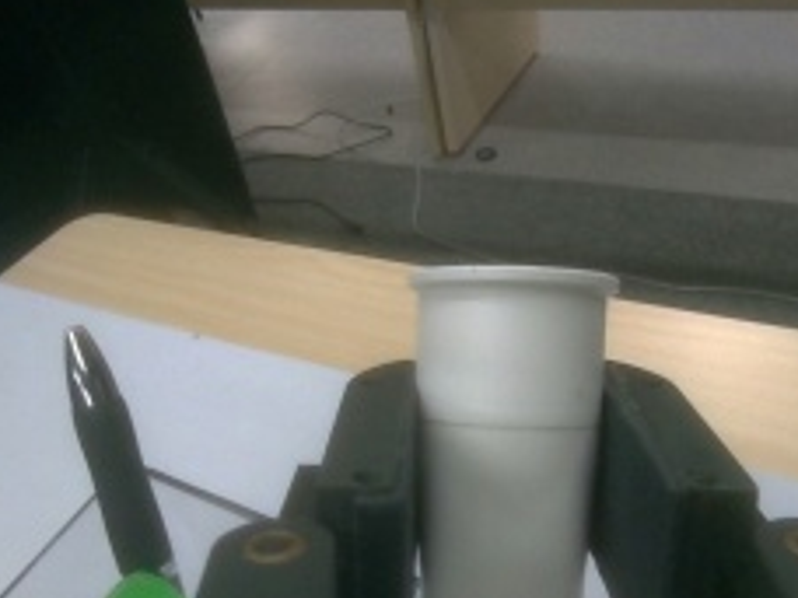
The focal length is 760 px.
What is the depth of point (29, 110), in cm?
111.2
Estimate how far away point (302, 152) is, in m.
1.897
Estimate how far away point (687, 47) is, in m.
2.012
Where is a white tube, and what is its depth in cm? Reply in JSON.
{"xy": [512, 316], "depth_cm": 7.5}
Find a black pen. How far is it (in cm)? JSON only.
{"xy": [99, 410], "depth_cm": 15.5}
